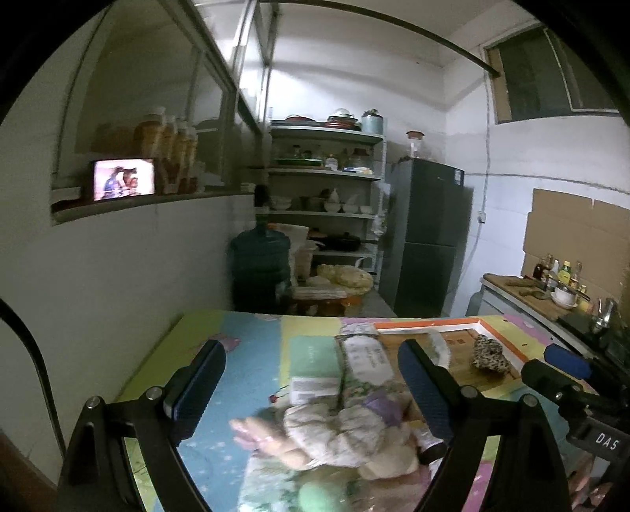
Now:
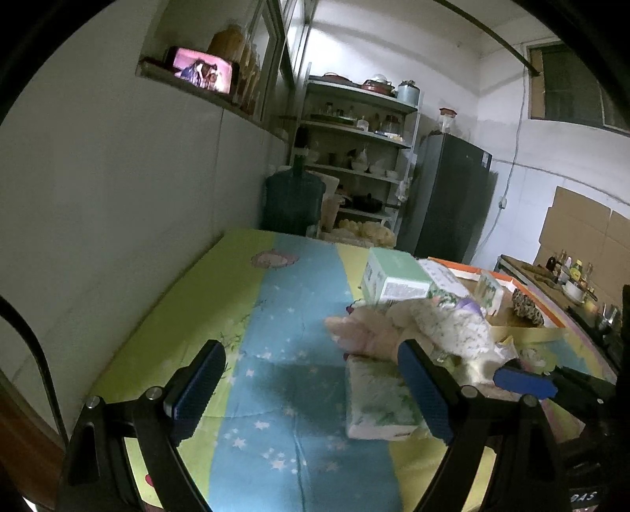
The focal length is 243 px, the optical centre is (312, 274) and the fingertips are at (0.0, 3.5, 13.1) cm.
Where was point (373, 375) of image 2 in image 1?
[263, 471]
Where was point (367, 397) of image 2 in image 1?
[251, 489]
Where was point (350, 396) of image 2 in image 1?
[242, 484]
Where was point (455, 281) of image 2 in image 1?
[380, 362]
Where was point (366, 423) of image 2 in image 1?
[246, 508]
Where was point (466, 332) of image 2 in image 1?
[349, 441]
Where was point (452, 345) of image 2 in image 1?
[330, 454]
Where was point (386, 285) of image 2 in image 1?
[293, 383]
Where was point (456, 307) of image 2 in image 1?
[361, 403]
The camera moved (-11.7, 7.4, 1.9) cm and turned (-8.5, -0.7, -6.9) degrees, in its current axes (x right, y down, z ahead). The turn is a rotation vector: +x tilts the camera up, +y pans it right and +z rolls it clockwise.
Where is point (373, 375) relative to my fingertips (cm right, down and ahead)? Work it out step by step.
Match in image 1: (263, 471)
Lens distortion: too large to triangulate
Depth by eye ~ 18.4 cm
Right of the camera ~ 5.0 cm
Down from the camera ~ 8.3 cm
Offset = (right, down, depth) - fingertips = (5.0, 8.3, 18.4) - (0.0, 3.5, 13.1) = (5.0, 4.8, 5.3) cm
Would closing now pinch that exact spot? no
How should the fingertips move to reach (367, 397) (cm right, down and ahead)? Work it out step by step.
Match in image 1: (251, 489)
Lens distortion: too large to triangulate
Depth by eye ~ 16.2 cm
Right of the camera ~ 4.1 cm
Down from the camera ~ 9.2 cm
Offset = (right, down, depth) - fingertips = (4.1, 9.2, 16.2) - (0.0, 3.5, 13.1) = (4.1, 5.7, 3.1) cm
Would closing now pinch that exact spot? no
